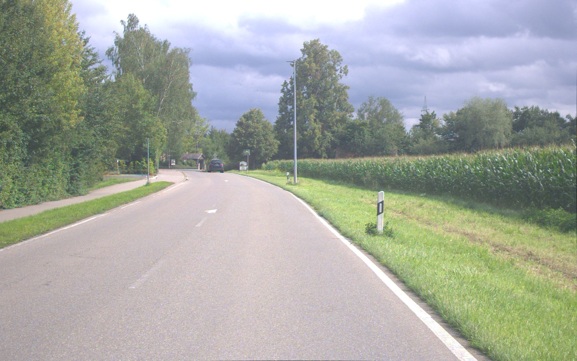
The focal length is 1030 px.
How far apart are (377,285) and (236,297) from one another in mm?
2120

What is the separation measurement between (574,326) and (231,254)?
25.7 ft

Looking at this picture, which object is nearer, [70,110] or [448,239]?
[448,239]

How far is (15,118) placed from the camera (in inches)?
1506

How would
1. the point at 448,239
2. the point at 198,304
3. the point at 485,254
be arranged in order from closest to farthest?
the point at 198,304 → the point at 485,254 → the point at 448,239

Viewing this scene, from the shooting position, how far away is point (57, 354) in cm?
808

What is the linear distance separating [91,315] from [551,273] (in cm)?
834

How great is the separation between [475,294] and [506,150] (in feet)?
88.8

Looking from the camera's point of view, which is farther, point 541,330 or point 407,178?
point 407,178

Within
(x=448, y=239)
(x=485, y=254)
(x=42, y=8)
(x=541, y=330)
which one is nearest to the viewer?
(x=541, y=330)

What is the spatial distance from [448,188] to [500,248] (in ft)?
94.9

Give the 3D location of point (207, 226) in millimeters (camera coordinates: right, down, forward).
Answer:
(-1839, 1157, 23898)

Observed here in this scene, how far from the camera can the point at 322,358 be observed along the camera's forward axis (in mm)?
7921

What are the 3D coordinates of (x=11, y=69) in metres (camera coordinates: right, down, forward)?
(-9.20, -3.57, 34.48)

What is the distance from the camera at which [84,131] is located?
173ft

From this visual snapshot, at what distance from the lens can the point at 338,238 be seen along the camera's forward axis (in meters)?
20.5

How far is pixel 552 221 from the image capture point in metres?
26.6

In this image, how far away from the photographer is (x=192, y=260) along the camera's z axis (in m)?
15.8

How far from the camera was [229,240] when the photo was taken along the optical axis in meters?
20.0

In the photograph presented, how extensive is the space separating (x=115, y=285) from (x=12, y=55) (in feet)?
77.9

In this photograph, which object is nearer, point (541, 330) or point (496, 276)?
point (541, 330)

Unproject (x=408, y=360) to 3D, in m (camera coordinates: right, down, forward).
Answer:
(0.93, 1.40, 7.91)

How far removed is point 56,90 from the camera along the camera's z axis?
4436 cm
